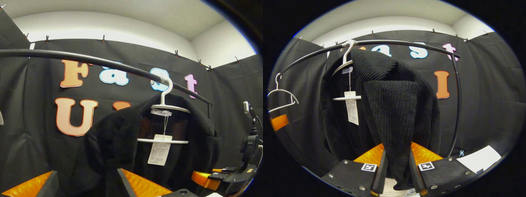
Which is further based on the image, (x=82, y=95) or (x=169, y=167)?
(x=82, y=95)

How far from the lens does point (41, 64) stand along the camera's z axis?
814mm

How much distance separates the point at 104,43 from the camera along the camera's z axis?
1120 mm

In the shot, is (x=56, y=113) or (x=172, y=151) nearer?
(x=172, y=151)

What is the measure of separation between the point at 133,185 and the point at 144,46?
1.303m

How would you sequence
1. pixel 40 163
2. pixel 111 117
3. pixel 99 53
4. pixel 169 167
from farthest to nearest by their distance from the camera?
pixel 99 53
pixel 40 163
pixel 111 117
pixel 169 167

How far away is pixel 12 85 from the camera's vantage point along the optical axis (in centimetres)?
55.5

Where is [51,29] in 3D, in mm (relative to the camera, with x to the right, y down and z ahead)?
(-881, -1094, 1119)

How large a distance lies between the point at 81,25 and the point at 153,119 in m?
1.545

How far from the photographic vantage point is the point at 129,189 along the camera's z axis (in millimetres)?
85

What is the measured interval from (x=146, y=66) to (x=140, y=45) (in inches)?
12.68

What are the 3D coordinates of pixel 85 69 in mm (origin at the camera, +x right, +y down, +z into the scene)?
(-346, -276, 918)

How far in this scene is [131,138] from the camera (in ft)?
0.836

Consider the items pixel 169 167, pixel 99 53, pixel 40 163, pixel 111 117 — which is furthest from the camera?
pixel 99 53

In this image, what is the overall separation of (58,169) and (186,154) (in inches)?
36.87

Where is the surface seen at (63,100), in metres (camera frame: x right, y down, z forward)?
(-0.479, 0.010, 0.788)

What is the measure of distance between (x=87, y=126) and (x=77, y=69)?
52.2 centimetres

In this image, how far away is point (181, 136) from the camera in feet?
0.949

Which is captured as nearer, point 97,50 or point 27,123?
point 27,123

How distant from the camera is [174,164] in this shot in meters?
0.261

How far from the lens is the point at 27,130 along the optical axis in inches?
25.39

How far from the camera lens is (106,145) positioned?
0.298 meters

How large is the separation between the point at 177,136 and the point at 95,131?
8.87 inches
